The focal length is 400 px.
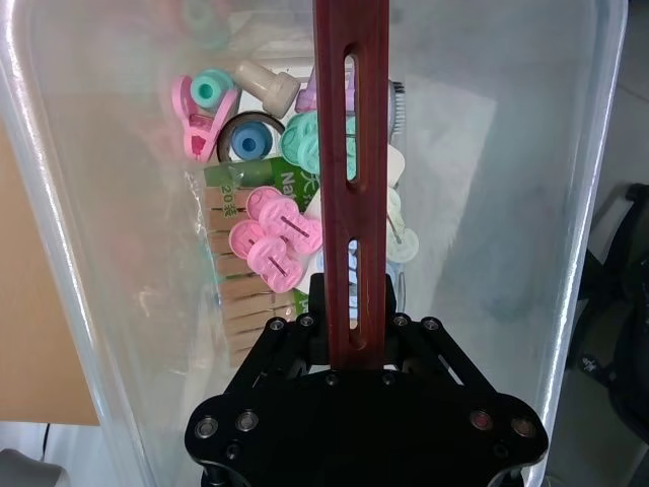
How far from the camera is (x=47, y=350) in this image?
47.5 centimetres

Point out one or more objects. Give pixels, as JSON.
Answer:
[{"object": "reddish-brown wooden handle", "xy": [350, 151]}]

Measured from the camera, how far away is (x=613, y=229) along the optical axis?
114.3cm

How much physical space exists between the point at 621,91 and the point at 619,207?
31.8 cm

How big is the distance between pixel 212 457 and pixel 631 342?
94.0 centimetres

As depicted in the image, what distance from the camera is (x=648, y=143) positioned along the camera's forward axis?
1092 millimetres

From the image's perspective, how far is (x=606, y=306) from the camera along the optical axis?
1.010 m

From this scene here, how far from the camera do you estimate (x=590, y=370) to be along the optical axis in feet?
3.086

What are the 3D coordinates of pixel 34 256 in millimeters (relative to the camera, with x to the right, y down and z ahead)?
(-313, 13, 429)

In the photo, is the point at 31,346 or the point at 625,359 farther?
the point at 625,359

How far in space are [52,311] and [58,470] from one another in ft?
0.804

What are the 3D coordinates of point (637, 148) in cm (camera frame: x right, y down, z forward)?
(87.1, -26.4, 109.0)

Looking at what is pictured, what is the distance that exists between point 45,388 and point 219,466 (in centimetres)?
51.5

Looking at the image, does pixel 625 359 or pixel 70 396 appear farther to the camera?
pixel 625 359

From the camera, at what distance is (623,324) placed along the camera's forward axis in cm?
82.3

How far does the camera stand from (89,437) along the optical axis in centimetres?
66.0

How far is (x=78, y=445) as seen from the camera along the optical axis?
0.656 meters
